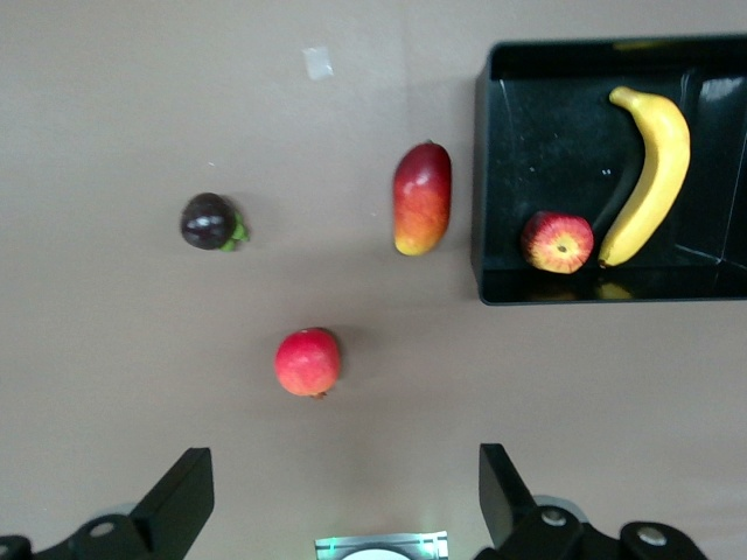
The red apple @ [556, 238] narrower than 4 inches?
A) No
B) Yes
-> B
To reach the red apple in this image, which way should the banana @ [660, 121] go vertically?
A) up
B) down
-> B
